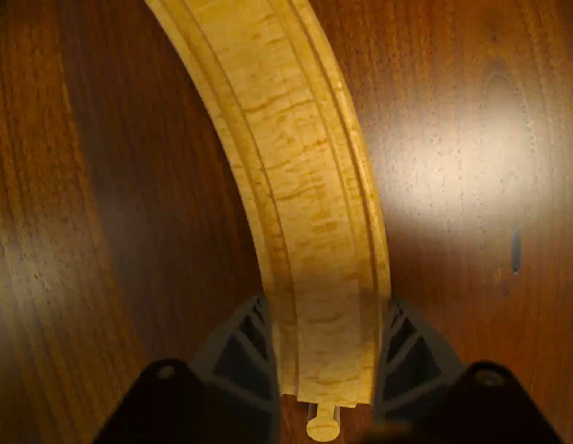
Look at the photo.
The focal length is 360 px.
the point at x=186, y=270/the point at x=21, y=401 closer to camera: point at x=186, y=270
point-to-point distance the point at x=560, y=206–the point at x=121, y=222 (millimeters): 152
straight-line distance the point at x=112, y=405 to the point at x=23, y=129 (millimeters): 116
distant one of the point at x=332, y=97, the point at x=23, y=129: point at x=23, y=129
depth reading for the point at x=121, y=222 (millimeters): 127
